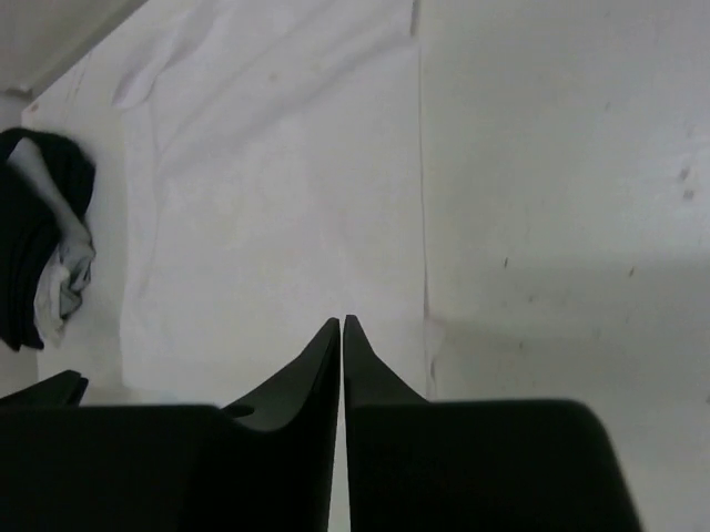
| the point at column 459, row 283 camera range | 22 cm |
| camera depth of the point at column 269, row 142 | 31 cm |
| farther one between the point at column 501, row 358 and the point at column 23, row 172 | the point at column 23, row 172 |
